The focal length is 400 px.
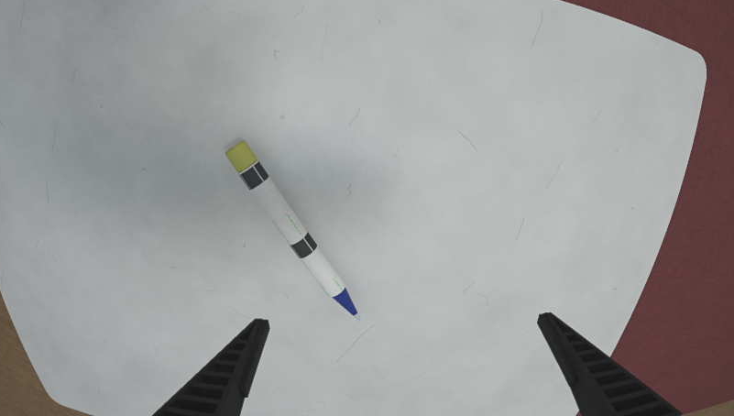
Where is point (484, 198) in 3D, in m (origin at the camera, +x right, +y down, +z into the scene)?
(0.076, -0.006, 0.248)

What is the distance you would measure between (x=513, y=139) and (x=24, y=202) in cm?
37.0

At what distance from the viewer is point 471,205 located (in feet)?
0.818

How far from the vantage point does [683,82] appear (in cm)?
21.8

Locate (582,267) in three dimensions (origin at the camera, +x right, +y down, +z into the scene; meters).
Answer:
(0.167, 0.046, 0.273)

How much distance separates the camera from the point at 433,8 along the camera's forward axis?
0.201 metres

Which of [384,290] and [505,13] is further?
[384,290]

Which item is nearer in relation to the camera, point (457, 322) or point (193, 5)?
point (193, 5)

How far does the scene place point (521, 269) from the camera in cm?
27.1

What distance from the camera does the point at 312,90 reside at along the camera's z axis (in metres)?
0.218

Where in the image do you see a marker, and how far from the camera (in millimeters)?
[289, 224], 235 millimeters

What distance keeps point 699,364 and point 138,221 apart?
62.1 cm

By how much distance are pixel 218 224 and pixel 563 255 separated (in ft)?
0.805

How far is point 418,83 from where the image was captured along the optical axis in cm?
21.8

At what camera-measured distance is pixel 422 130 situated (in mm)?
229

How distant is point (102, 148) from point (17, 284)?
0.628ft

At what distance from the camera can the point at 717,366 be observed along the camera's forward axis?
1.180 ft

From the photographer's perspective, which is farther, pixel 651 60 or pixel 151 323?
pixel 151 323
